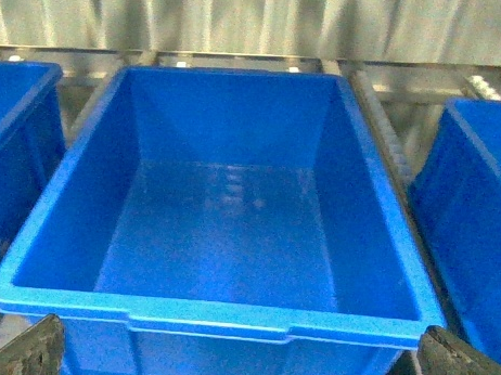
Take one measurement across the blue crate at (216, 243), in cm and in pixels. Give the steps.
Physical size ≈ 35.5 cm
Opposite edges: (28, 219), (415, 250)
Size in the image = √((415 - 28)² + (250 - 219)²) = 388 px
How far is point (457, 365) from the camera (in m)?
0.09
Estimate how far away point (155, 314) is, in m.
0.32
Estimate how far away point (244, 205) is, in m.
0.70
